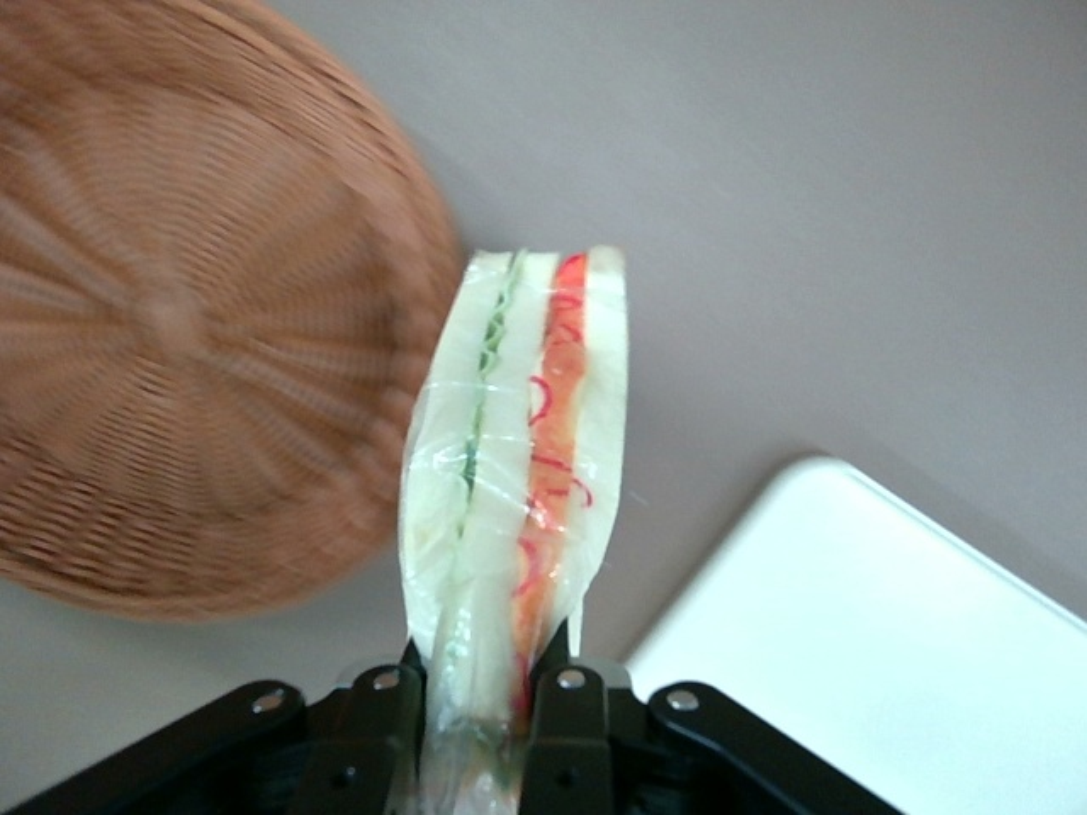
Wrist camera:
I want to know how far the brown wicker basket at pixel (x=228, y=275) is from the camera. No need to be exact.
The camera sees the brown wicker basket at pixel (x=228, y=275) at a depth of 324 mm.
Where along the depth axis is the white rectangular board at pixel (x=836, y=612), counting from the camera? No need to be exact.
The estimated depth of the white rectangular board at pixel (x=836, y=612) from the camera is 408 mm.
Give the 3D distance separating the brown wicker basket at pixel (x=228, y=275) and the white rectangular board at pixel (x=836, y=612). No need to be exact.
From the brown wicker basket at pixel (x=228, y=275) to the white rectangular board at pixel (x=836, y=612) it is 397 mm.
